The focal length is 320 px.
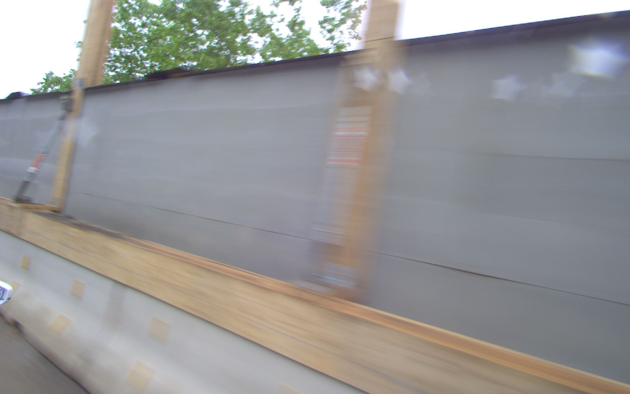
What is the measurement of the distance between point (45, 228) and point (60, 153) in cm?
142

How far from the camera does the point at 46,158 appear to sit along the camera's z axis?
170 inches

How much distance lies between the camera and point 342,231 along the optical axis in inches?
82.4

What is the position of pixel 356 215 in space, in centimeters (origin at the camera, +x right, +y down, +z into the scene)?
(26, 6, 209)

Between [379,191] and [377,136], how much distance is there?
1.12 ft

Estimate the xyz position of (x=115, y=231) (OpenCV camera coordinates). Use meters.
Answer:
(-2.11, 0.26, 3.40)

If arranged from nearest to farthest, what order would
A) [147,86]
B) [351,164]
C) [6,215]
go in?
1. [351,164]
2. [147,86]
3. [6,215]

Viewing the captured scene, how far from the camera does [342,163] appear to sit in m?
2.12

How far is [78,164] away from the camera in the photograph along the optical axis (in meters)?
4.03

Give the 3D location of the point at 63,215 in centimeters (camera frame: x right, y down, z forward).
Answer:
(-267, 10, 342)

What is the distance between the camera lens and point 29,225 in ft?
11.7

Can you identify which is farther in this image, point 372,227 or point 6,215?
point 6,215

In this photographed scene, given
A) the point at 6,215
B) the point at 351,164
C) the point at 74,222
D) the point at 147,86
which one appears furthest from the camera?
the point at 6,215

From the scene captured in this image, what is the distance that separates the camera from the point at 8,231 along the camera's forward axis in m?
3.90

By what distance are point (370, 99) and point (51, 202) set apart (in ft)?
14.7

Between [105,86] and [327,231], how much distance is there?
348 cm

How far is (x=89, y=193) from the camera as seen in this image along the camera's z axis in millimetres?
3802

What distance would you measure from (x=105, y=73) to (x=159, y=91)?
1.80 m

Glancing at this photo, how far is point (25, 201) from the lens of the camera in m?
3.84

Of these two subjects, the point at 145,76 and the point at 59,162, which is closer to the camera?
the point at 145,76

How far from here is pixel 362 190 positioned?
207 cm

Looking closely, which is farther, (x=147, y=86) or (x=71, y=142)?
(x=71, y=142)

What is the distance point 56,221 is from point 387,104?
133 inches
